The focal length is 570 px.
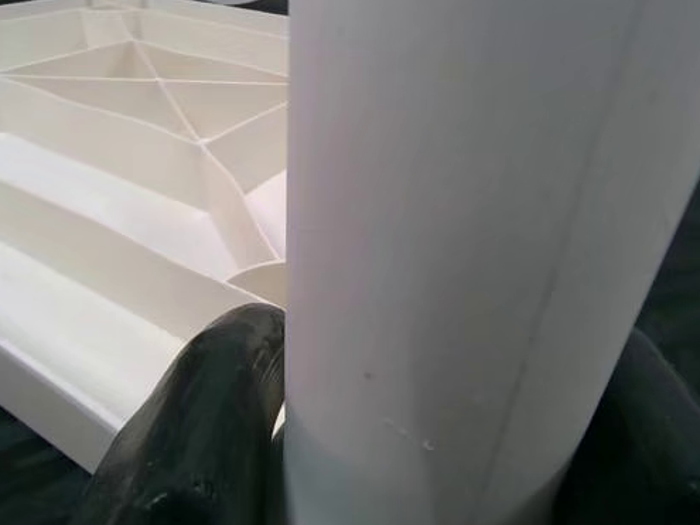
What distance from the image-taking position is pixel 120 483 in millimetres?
56

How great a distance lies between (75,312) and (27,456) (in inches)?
1.75

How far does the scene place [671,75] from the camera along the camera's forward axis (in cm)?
4.8

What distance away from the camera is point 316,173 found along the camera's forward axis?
5.5cm

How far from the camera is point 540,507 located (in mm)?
64

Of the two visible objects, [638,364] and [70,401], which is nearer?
[638,364]

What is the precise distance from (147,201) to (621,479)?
0.727ft

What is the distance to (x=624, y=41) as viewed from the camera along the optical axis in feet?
0.150

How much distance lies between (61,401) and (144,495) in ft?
0.317

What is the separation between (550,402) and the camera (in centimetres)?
5.6

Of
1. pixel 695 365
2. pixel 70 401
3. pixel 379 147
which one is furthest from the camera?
pixel 695 365

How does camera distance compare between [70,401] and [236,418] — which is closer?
[236,418]

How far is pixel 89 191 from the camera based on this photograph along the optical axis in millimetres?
244

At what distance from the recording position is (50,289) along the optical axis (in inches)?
7.23

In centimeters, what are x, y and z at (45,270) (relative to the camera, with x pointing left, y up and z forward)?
(10.3, -0.3, 19.2)

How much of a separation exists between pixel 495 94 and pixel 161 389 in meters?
0.047

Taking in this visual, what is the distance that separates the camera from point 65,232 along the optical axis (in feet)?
0.639

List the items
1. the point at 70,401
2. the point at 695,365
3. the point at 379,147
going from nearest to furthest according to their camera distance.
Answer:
the point at 379,147 → the point at 70,401 → the point at 695,365

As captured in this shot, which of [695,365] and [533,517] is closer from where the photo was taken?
[533,517]

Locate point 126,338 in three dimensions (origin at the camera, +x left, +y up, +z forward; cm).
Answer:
(6.6, -2.2, 16.7)

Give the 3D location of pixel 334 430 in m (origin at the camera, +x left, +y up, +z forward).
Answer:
(0.002, -0.018, 0.062)

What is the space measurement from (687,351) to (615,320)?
178mm

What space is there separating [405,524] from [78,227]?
16.8 centimetres
